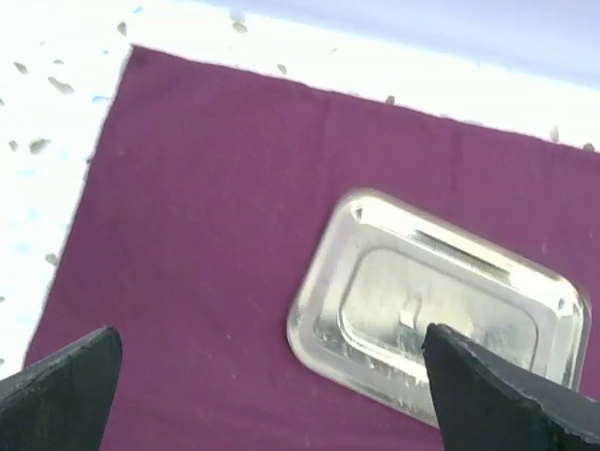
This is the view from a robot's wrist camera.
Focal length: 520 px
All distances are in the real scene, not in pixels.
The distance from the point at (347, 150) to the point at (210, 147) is 0.12m.
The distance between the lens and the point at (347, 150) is 0.48m.
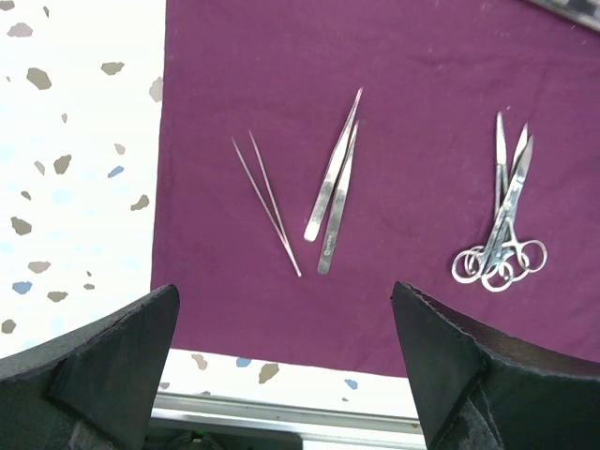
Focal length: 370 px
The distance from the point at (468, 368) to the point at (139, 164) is 0.30m.
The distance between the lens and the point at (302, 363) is 0.34m.
